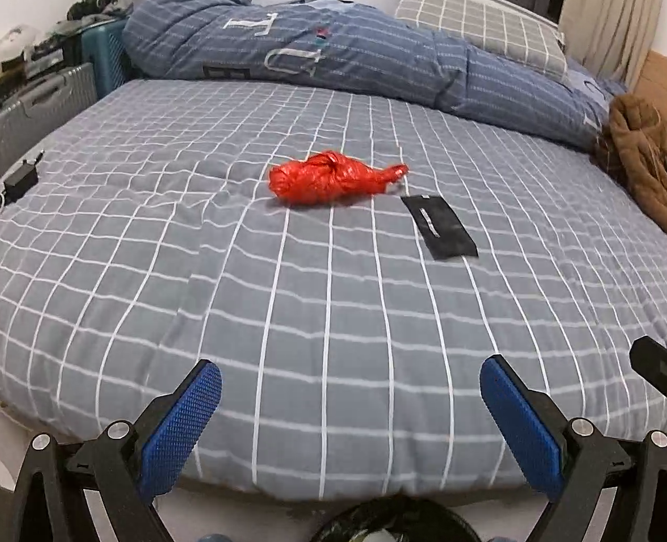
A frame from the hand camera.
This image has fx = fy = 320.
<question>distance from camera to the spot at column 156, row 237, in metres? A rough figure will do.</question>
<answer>0.30 metres</answer>
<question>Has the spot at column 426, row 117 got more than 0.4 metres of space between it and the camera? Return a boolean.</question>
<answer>true</answer>
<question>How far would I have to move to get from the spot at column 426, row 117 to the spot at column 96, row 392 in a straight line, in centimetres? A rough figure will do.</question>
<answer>83 centimetres</answer>
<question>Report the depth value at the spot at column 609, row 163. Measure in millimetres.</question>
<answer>708 millimetres</answer>
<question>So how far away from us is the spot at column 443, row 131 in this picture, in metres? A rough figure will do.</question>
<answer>0.67 metres</answer>
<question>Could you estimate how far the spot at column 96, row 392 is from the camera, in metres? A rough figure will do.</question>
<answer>0.20 metres</answer>
